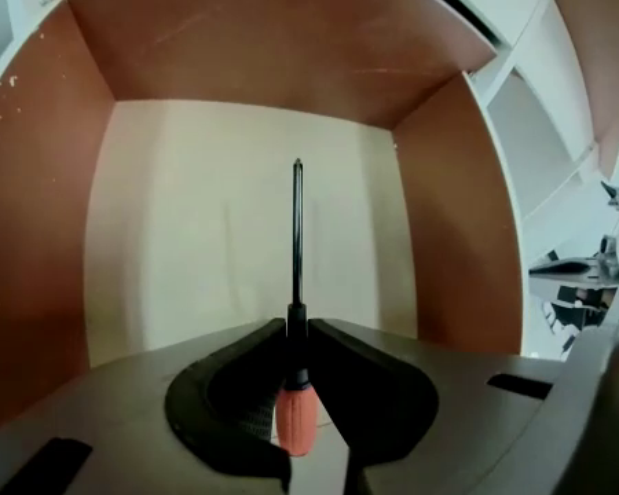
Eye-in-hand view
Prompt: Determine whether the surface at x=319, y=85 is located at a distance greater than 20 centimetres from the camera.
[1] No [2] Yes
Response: 1

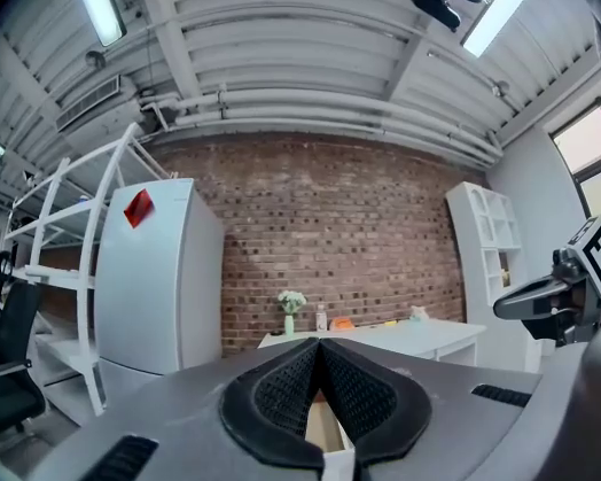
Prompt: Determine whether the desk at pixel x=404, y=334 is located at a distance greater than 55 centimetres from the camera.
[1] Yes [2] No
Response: 1

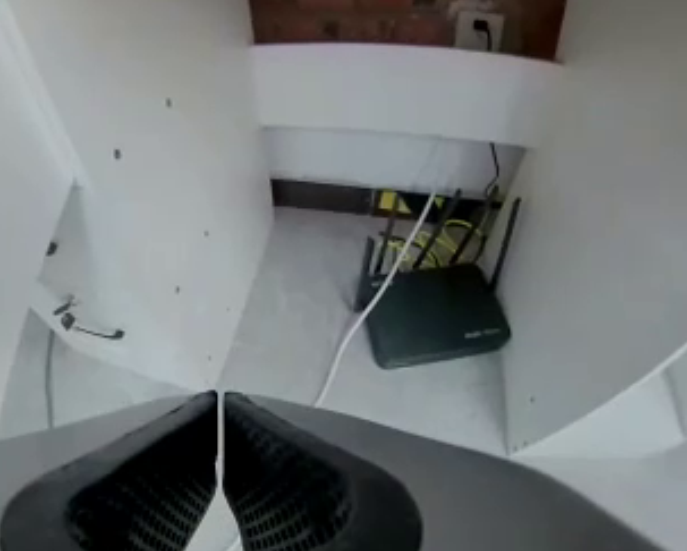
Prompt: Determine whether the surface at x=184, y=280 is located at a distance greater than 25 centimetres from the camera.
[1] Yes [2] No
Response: 1

